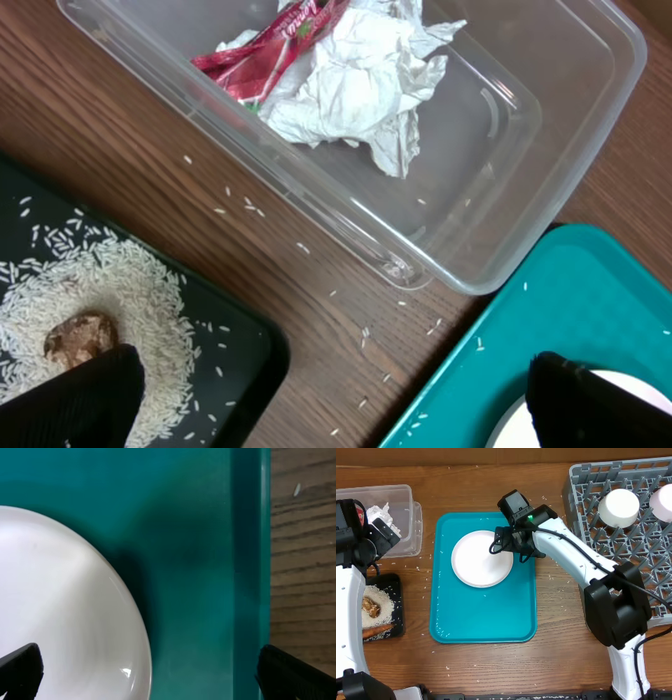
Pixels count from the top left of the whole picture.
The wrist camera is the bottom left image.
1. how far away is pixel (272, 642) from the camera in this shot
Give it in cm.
I'd estimate 14.6 centimeters.
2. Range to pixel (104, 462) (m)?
That's 0.133 meters.
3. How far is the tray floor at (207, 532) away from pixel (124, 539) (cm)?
It's about 5.0 centimeters.
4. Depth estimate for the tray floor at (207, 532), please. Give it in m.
0.135 meters or so.
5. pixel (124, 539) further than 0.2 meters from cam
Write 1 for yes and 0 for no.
0
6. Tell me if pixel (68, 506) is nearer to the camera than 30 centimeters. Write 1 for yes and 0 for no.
1
